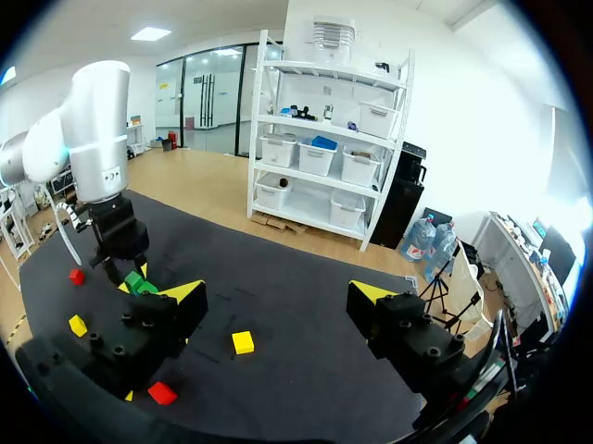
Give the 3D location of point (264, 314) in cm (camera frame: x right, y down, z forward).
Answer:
(-3.6, 19.2, 34.4)

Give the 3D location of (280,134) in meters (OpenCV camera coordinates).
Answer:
(-0.026, -0.702, 1.605)

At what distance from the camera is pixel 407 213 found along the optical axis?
1527mm

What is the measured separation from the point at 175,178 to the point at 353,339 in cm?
295.1

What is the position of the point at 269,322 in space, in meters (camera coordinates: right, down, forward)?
(-0.027, 0.203, 0.330)

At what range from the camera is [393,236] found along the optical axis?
167.1 centimetres

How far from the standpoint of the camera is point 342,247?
169.7 cm

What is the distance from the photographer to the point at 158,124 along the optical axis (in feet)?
12.067

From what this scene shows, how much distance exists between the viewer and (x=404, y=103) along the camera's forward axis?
1.010 metres

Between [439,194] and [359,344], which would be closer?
[359,344]

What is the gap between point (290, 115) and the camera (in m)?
1.501

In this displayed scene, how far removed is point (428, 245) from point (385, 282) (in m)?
1.506

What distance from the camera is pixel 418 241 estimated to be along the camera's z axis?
1.486 meters

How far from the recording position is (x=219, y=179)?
2625 mm

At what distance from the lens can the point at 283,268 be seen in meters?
0.452

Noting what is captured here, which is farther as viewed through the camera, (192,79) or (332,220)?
(192,79)

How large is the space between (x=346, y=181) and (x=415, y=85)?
132.0 centimetres

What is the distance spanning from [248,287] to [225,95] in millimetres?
3738

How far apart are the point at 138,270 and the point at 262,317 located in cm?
26.4

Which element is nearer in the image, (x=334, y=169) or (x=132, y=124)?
(x=334, y=169)

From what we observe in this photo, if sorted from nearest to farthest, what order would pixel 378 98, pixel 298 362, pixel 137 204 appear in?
pixel 298 362 → pixel 137 204 → pixel 378 98

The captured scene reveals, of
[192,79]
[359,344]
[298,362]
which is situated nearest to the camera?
[298,362]

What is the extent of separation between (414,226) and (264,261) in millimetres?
1680
